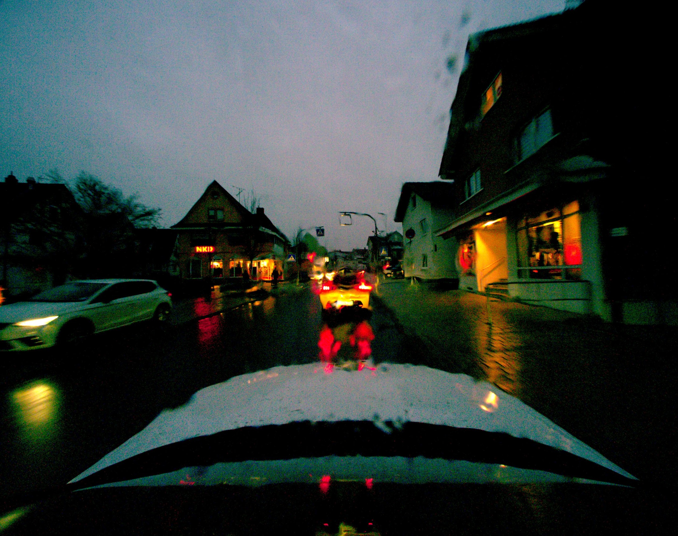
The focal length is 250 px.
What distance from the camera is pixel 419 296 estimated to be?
12.2 m

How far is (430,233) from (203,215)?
27613 mm

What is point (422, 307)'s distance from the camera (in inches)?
361

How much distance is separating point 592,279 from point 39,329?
1192 centimetres

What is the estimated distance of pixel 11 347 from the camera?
4727 millimetres

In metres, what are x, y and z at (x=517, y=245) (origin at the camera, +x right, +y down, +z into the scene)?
(6.14, -0.74, 8.99)

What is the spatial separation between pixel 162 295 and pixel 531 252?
12.4 metres

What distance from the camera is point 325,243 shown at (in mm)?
50549

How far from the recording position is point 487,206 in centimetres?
871

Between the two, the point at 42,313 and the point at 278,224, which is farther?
the point at 278,224

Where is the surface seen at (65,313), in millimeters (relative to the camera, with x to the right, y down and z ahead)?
(-5812, 966, 5302)

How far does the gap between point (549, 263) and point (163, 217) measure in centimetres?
1767

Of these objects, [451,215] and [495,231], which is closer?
[495,231]

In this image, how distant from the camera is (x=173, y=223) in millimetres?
31341

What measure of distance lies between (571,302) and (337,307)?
21.0 ft

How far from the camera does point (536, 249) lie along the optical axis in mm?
8129

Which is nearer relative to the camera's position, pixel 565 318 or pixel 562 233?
pixel 565 318

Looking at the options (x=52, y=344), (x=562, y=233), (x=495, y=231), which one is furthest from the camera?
(x=495, y=231)

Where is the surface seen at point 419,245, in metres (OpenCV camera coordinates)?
(6.52, -1.81, 21.87)

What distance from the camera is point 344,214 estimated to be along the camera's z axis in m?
20.1

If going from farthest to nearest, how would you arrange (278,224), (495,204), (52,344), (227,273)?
(227,273) > (278,224) > (495,204) > (52,344)

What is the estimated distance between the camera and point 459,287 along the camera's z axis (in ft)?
47.2

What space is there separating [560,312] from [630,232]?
7.78 feet
